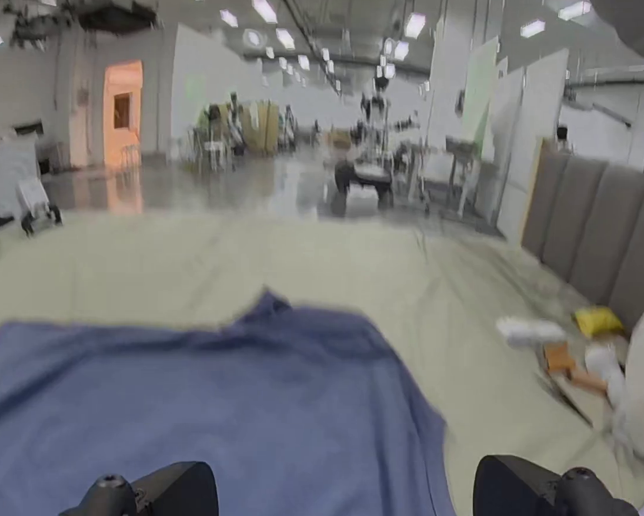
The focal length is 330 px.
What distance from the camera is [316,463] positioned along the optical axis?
0.273 meters

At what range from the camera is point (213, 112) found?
18.678 ft

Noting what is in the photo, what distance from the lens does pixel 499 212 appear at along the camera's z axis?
10.293 feet

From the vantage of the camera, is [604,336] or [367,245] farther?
[367,245]

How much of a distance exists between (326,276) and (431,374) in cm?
31.4

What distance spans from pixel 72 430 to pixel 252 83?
749.5 cm

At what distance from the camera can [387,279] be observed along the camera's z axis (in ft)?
2.213

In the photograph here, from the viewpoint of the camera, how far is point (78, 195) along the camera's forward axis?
13.100 ft

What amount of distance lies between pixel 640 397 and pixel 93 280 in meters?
0.916

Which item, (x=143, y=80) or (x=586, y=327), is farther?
(x=143, y=80)

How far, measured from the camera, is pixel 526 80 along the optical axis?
8.416 feet

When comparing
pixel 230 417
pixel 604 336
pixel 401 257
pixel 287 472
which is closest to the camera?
pixel 287 472

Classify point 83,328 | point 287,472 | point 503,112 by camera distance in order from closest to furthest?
point 287,472 < point 83,328 < point 503,112

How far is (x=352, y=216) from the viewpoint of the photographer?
10.597ft

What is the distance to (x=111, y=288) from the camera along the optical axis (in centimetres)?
55.6

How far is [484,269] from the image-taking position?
30.19 inches

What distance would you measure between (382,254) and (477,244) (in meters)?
0.370

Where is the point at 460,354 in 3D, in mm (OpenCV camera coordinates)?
(203, 138, 448)

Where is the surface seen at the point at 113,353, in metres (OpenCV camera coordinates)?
(-0.287, 0.118, 0.388)

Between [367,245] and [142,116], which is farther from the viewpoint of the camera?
[142,116]

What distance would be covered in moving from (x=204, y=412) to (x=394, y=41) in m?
7.708

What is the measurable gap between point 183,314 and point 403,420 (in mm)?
362

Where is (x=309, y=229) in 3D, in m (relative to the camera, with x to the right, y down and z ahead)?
(-0.037, -0.081, 0.949)
